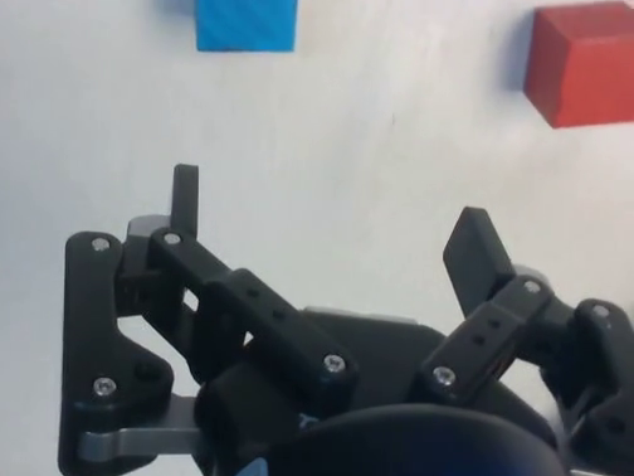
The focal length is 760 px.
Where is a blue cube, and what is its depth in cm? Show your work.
Pixel: (248, 23)
Opposite edges: (196, 25), (296, 25)
Apparent size = 296 - 196 = 100 px
Physical size ~ 4.8 cm
Distance from the camera = focal length * physical size / apparent size = 760 * 4.8 / 100 = 36.5 cm
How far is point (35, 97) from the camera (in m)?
0.446
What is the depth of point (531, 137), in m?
0.479
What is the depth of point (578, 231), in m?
0.527
